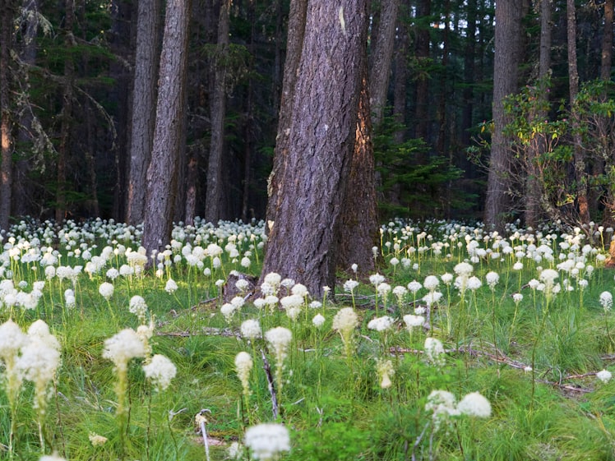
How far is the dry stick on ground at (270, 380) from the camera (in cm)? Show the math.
Opposite edges: (263, 349), (277, 419)
True span ≈ 37.5 cm
Span in pixels = √((277 - 263)² + (419 - 349)²) = 71 px
Focal length ≈ 630 px
Distance = focal length · true span / span in pixels = 630 · 37.5 / 71 = 332.7 cm
